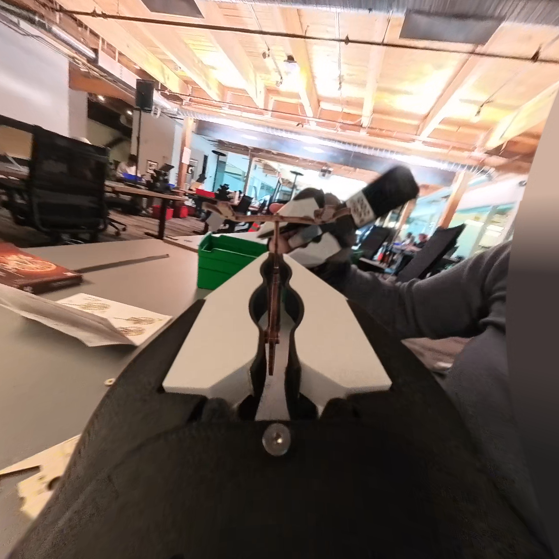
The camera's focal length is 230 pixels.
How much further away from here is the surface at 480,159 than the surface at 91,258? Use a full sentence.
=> With the surface at 91,258 set to zero depth, the surface at 480,159 sits at 443.5 cm.
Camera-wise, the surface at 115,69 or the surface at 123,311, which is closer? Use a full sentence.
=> Of the surface at 115,69 and the surface at 123,311, nearest the camera position is the surface at 123,311.
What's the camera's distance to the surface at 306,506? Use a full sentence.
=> Looking through the camera, the surface at 306,506 is about 4.1 cm away.
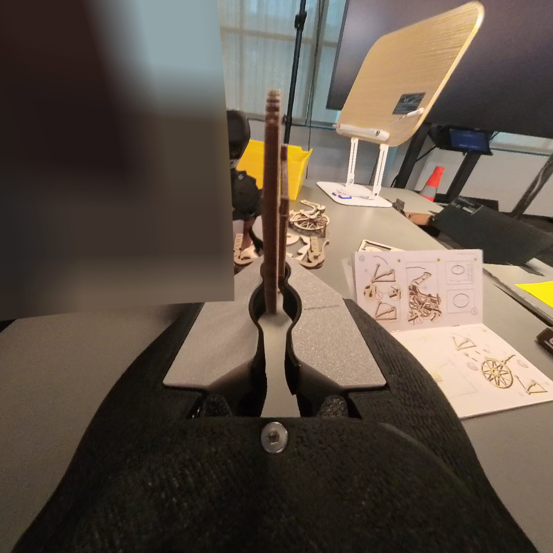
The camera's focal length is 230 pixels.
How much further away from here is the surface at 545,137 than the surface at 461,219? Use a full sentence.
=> With the surface at 461,219 set to zero depth, the surface at 545,137 sits at 84.7 cm.
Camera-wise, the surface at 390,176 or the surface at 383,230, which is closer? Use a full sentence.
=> Of the surface at 390,176 and the surface at 383,230, nearest the camera position is the surface at 383,230.
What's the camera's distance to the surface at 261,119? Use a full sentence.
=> Looking through the camera, the surface at 261,119 is about 259.1 cm away.
